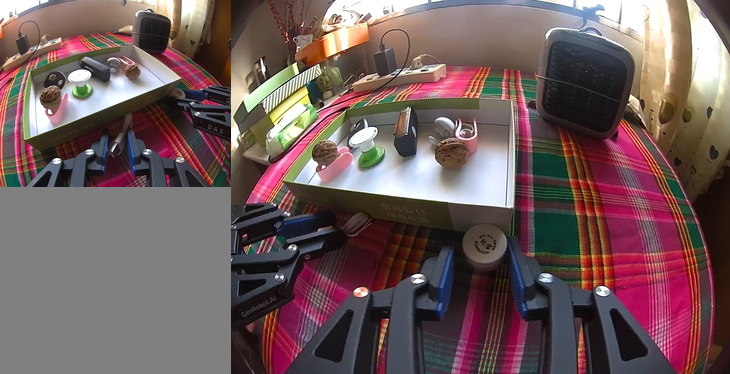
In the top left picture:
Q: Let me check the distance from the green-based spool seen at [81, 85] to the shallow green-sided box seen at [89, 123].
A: Around 6.6 cm.
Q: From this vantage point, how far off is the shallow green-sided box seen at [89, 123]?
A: Around 10.8 cm.
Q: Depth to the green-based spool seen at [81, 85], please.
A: Around 15.3 cm.
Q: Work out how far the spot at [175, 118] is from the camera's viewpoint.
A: Around 14.8 cm.
